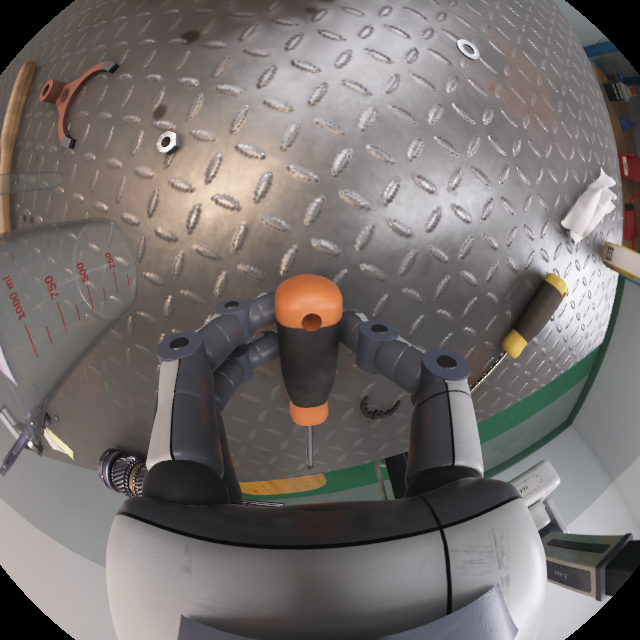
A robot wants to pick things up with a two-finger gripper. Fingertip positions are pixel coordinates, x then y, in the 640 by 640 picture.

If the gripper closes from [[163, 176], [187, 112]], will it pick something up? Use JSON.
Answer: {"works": true}

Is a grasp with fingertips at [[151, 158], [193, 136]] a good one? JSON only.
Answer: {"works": true}

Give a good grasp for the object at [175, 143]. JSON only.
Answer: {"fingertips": [[159, 166], [183, 120]]}

